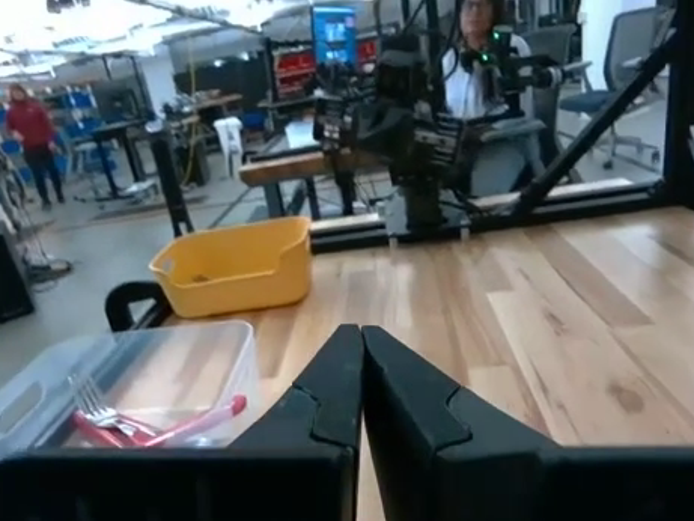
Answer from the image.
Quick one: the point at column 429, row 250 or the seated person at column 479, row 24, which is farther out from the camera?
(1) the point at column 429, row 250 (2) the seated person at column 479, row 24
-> (2)
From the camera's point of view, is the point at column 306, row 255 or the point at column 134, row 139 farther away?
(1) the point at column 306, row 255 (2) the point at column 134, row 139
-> (2)
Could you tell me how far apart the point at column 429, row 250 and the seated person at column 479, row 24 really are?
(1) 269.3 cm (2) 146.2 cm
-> (2)
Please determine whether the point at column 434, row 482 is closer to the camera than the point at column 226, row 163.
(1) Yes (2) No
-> (1)
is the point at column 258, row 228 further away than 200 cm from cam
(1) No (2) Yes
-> (1)
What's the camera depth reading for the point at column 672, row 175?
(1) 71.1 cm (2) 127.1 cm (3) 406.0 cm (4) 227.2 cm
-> (1)
